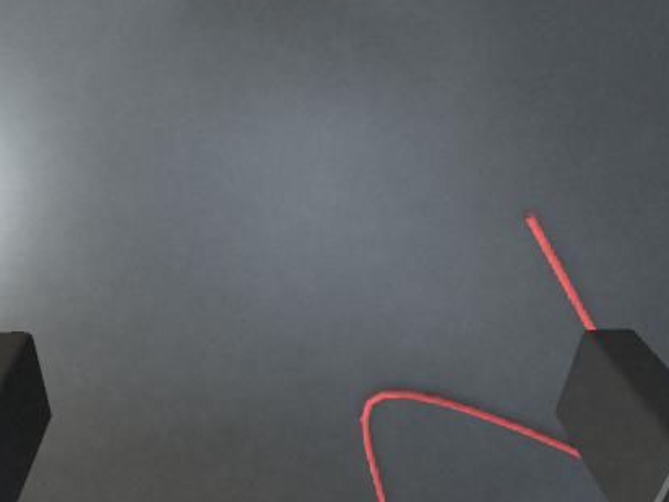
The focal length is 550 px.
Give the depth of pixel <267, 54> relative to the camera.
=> around 173 millimetres
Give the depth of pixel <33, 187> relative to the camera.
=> around 188 millimetres
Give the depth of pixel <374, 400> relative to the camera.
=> around 259 millimetres
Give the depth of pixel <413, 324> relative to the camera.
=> around 241 millimetres
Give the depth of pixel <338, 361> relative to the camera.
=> around 248 millimetres
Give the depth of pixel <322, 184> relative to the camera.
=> around 201 millimetres
